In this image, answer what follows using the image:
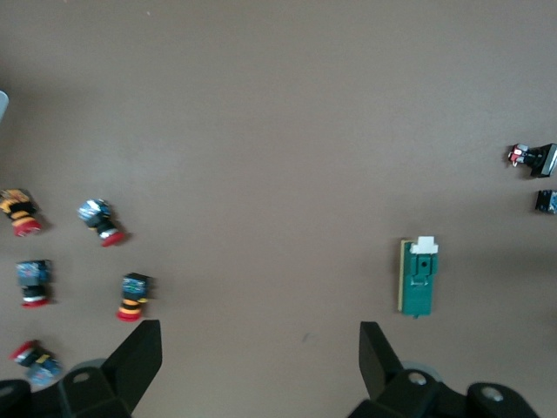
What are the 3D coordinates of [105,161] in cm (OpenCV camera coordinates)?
(-29.6, -8.6, 56.5)

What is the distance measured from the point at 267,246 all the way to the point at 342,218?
0.135m

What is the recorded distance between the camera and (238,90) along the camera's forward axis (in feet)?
1.803

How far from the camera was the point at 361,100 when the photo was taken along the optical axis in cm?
54.7

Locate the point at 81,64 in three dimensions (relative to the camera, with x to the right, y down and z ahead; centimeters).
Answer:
(-33.0, -24.4, 55.2)

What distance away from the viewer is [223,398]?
59.8cm

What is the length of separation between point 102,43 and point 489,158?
663 millimetres

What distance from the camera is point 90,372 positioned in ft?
0.355

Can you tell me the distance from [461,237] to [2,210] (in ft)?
2.576

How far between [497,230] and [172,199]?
547 millimetres

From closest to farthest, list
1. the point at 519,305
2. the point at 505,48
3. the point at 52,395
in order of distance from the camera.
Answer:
the point at 52,395 → the point at 505,48 → the point at 519,305

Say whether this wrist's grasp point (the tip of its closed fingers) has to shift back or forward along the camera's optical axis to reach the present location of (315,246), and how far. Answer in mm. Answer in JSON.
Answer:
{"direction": "forward", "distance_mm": 405}

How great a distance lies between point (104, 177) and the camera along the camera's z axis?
0.567 meters

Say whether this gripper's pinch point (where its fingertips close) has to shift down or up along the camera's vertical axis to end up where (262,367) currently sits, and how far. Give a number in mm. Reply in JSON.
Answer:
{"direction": "down", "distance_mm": 209}

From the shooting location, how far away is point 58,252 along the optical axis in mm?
582

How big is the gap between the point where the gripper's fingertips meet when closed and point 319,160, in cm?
42.6

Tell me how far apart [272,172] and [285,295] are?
210 millimetres

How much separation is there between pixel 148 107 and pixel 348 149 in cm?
33.8

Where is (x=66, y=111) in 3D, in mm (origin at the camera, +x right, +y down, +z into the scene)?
(-359, -169, 559)

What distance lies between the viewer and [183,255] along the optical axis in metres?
0.576

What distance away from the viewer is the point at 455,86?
541 millimetres

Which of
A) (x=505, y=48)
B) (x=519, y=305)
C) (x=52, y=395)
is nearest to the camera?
(x=52, y=395)

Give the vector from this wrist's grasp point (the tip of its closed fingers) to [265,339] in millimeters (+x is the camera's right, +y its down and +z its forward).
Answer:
(-18, 158, 422)

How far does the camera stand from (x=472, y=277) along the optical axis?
0.569m

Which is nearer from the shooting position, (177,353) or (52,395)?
(52,395)

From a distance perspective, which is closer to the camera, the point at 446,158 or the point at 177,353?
the point at 446,158
